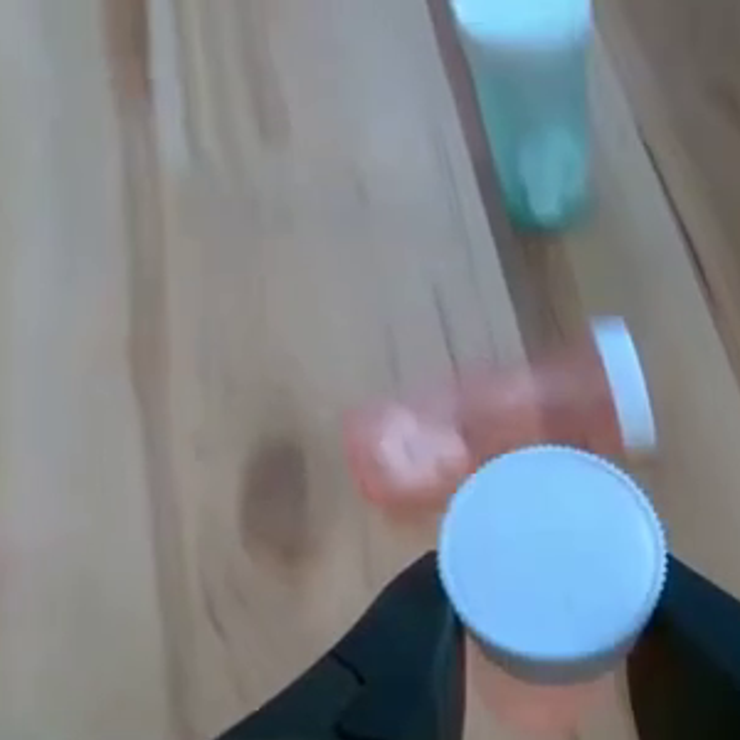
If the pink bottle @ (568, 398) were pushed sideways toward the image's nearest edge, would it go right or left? right
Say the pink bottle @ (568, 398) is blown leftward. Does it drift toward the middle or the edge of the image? the middle
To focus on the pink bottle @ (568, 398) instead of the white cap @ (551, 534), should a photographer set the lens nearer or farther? farther
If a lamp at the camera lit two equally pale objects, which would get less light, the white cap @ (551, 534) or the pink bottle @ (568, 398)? the pink bottle
